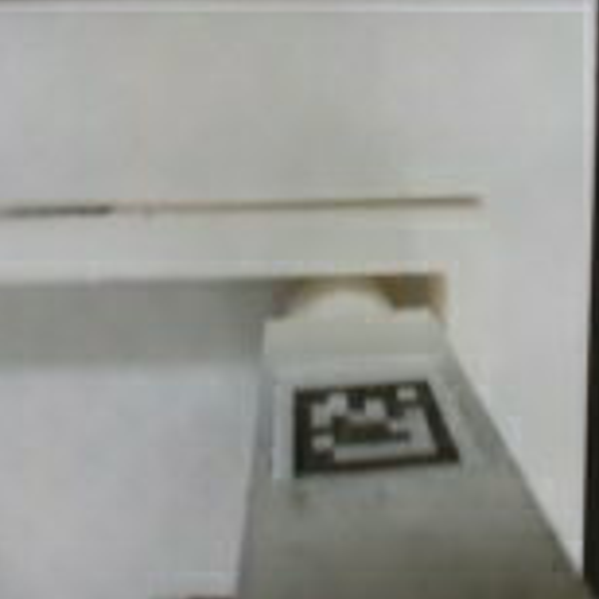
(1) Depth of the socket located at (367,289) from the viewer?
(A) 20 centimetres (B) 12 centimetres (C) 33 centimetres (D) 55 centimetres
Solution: B
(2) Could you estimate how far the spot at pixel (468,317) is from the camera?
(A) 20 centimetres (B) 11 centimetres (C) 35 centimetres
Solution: B
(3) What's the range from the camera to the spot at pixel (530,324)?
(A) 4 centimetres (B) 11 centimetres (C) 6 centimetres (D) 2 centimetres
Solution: B
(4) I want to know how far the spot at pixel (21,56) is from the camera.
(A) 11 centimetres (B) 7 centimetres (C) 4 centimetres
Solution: A
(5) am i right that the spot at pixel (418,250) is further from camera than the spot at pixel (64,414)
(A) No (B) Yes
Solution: A
